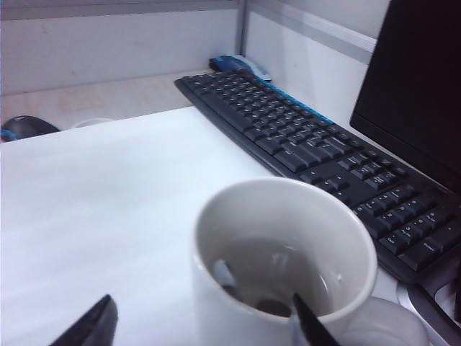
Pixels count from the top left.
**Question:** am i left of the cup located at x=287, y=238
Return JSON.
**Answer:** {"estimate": true}

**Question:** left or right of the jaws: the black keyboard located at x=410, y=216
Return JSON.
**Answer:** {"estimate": "right"}

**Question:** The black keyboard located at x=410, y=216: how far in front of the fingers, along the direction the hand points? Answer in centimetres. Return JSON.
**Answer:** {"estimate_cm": 17.8}

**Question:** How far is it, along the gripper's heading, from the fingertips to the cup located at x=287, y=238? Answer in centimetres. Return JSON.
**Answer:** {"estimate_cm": 8.2}

